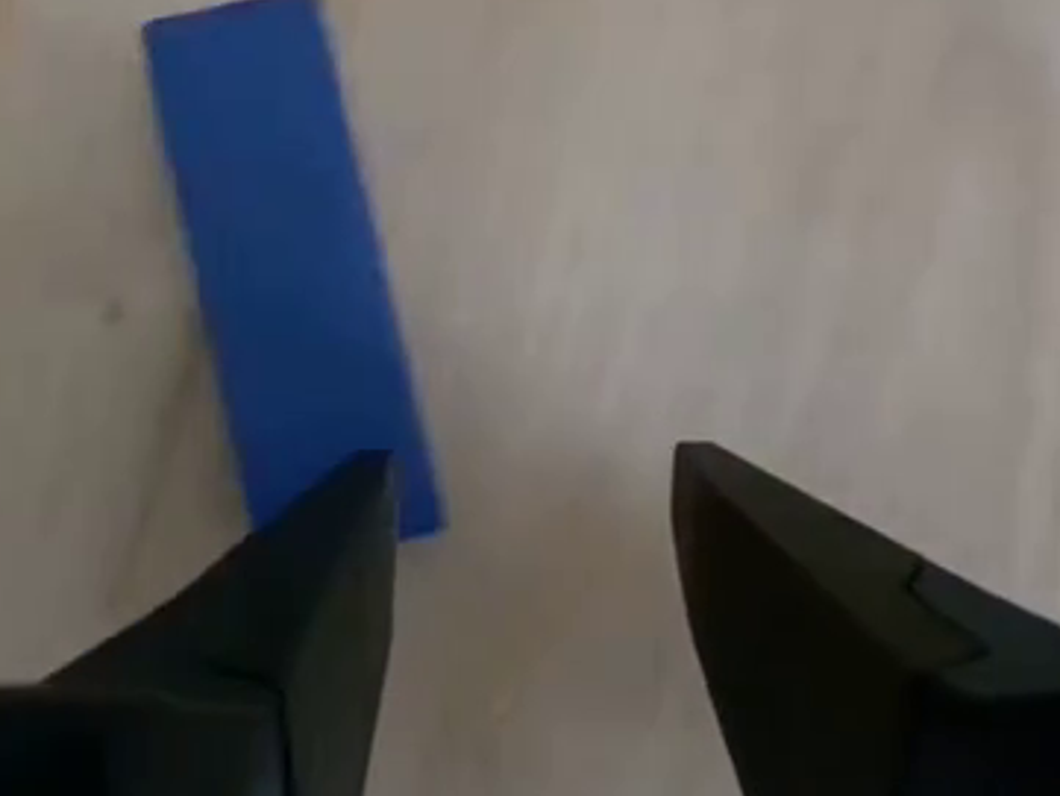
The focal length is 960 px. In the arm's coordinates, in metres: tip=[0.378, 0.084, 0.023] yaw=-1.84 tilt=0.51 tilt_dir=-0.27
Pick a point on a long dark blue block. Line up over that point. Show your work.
Long dark blue block: pixel (242, 69)
Going straight down, the gripper lands at: (512, 486)
Error right in the picture ≈ -0.037 m
Error up in the picture ≈ 0.055 m
Picture right, in the arm's axes = (cos(yaw), sin(yaw)) = (cos(-1.84), sin(-1.84)) = (-0.266, -0.964)
Picture up, in the arm's axes = (-sin(yaw), cos(yaw)) = (0.964, -0.266)
Move = error right × picture right + error up × picture up = -0.037 × (-0.266, -0.964) + 0.055 × (0.964, -0.266) = (0.063, 0.021) m
Goal = tip + move = (0.378, 0.084) + (0.063, 0.021) = (0.441, 0.105) m
Distance to move = √(0.063² + 0.021²) = 0.066 m
Already lined up (within 0.02 m)? 0.066 ≥ 0.02, so no
